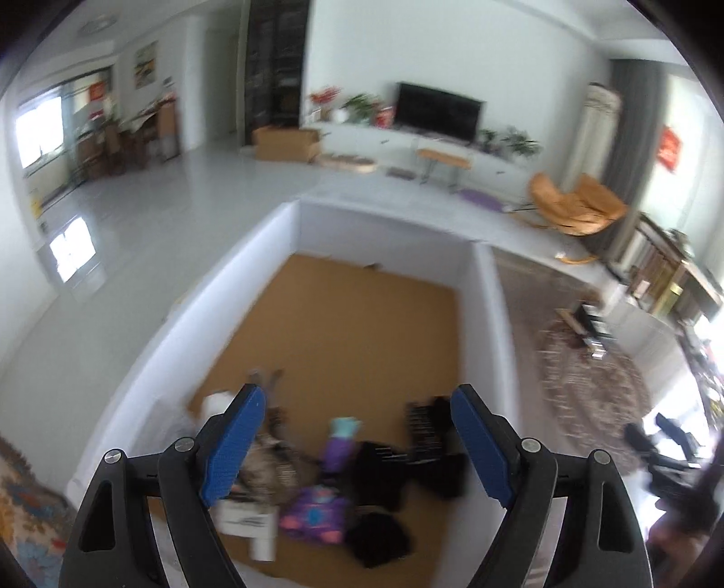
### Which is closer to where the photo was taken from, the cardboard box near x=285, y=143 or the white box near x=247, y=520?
The white box

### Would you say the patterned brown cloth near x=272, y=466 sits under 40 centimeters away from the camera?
Yes

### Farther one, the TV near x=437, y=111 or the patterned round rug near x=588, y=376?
The TV

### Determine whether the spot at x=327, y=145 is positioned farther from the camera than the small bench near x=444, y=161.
Yes

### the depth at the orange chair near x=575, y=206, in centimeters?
About 152.5 centimeters

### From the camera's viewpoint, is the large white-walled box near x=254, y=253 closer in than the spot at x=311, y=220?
Yes

